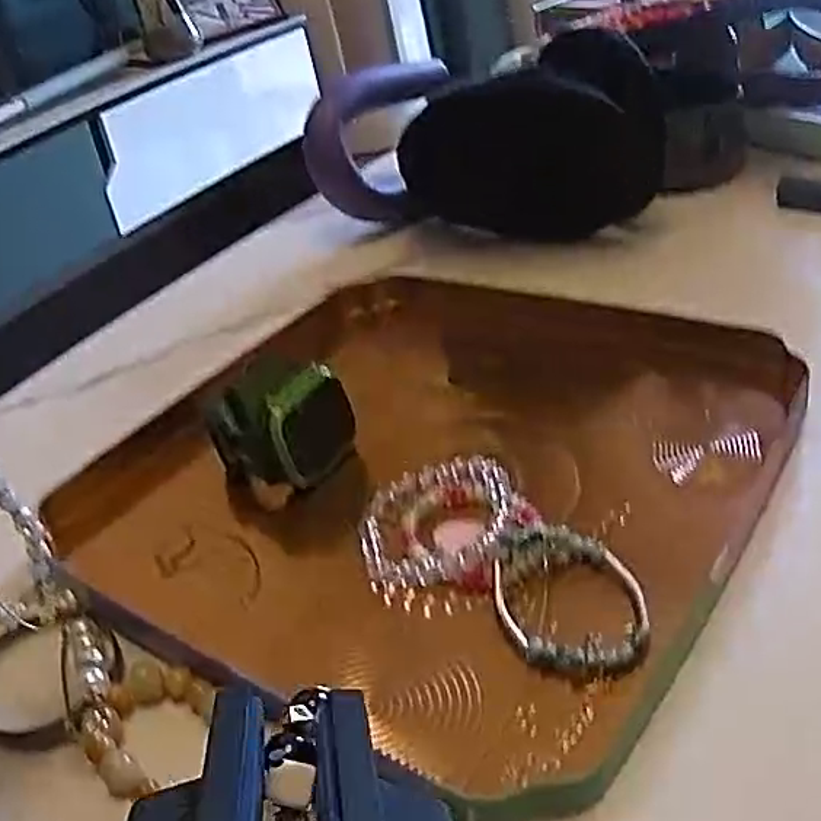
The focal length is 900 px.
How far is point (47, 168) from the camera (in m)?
1.34
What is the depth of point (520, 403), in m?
0.38
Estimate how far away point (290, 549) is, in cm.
33.7
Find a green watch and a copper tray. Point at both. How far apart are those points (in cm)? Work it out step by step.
Green watch: at (281, 422), depth ≈ 34.6 cm
Copper tray: at (645, 430), depth ≈ 34.1 cm
Difference in the image plane ≈ 14.7 cm
Depth difference = 34.6 - 34.1 = 0.5 cm
Straight-line distance = √(difference in the image plane² + depth difference²) = √(14.7² + 0.5²) = 14.7 cm
